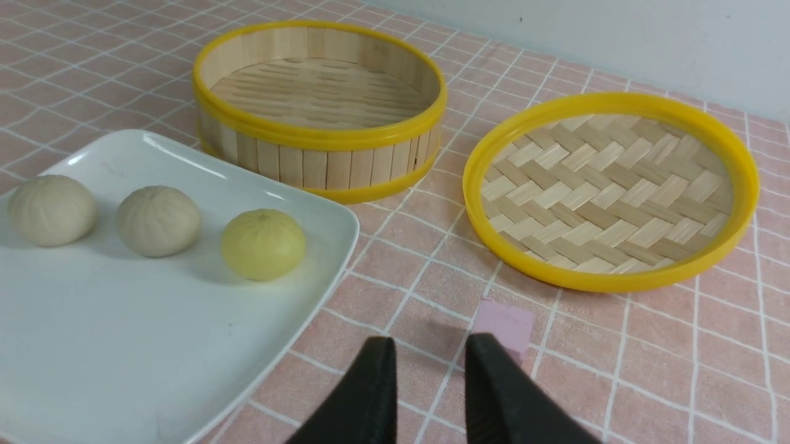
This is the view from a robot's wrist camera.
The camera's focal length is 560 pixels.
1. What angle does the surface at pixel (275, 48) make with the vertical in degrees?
1°
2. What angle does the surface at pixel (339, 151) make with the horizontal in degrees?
90°
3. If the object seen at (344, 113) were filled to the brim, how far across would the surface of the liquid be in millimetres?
216 mm
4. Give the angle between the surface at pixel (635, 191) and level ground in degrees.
25°
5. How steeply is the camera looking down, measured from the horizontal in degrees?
40°
